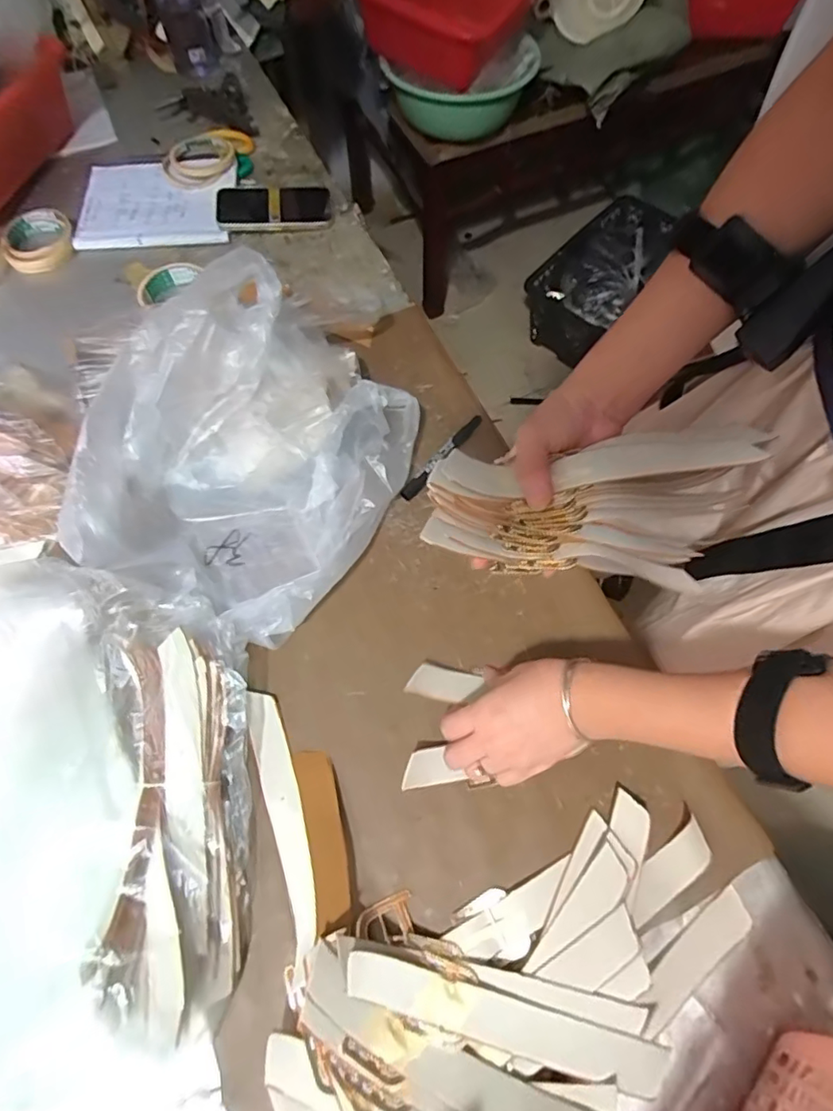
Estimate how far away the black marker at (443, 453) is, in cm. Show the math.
Edge pixels: (479, 415), (402, 499)
Physical size across the view ≈ 12.5 cm
Size in pixels = √((479 - 402)² + (499 - 415)²) = 114 px
Focal length ≈ 550 px
Depth = focal length × physical size / size in pixels = 550 × 12.5 / 114 = 60.3 cm
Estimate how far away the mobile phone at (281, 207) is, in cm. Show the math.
Edge pixels: (216, 209), (332, 209)
Physical size across the view ≈ 16.2 cm
Size in pixels = 332 - 216 = 116 px
Depth = focal length × physical size / size in pixels = 550 × 16.2 / 116 = 76.8 cm
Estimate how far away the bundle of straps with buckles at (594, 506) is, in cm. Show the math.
Edge pixels: (427, 495), (737, 495)
Physical size across the view ≈ 23.7 cm
Size in pixels = 737 - 427 = 310 px
Depth = focal length × physical size / size in pixels = 550 × 23.7 / 310 = 42.0 cm
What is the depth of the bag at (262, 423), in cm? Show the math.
Edge pixels: (260, 253), (82, 567)
Physical size across the view ≈ 34.6 cm
Size in pixels = √((260 - 82)² + (567 - 253)²) = 361 px
Depth = focal length × physical size / size in pixels = 550 × 34.6 / 361 = 52.7 cm
